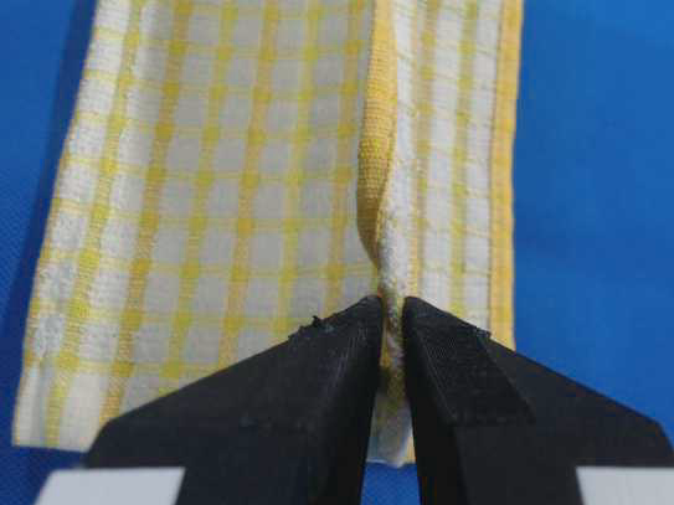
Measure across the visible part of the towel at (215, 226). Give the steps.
Actual size ≈ 13.5 cm
Edges: (47, 222), (513, 234)
Apparent size = √((513 − 47)² + (234 − 222)²) = 466 px
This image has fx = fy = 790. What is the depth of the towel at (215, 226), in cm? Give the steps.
Distance = focal length × actual size ÷ apparent size = 790 × 13.5 ÷ 466 = 22.9 cm
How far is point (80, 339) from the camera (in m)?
0.205
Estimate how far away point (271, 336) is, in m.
0.214
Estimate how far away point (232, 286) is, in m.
0.218
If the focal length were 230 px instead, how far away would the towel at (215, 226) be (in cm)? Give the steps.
Distance = focal length × actual size ÷ apparent size = 230 × 13.5 ÷ 466 = 6.7 cm
